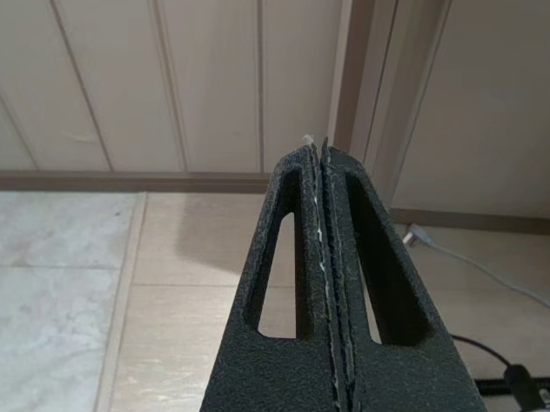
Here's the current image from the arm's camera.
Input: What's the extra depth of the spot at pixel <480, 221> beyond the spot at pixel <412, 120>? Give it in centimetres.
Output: 16.4
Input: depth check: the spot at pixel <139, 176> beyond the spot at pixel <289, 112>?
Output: yep
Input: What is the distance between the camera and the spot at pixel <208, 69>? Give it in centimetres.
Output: 73.1
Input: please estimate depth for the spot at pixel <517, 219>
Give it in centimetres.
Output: 90.1
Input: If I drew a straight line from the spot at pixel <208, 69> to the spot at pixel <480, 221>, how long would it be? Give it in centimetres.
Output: 49.1
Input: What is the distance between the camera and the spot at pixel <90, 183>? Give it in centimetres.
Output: 92.8
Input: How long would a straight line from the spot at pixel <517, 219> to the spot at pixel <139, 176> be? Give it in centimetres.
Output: 61.2
